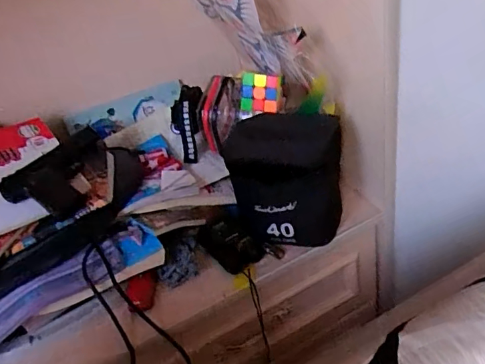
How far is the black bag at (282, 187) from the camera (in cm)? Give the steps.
Endpoints: (282, 112), (282, 245)
True size ≈ 19.2 cm
Size in pixels = 245 - 112 = 133 px
Focal length ≈ 460 px
Depth = focal length * true size / size in pixels = 460 * 19.2 / 133 = 66.4 cm
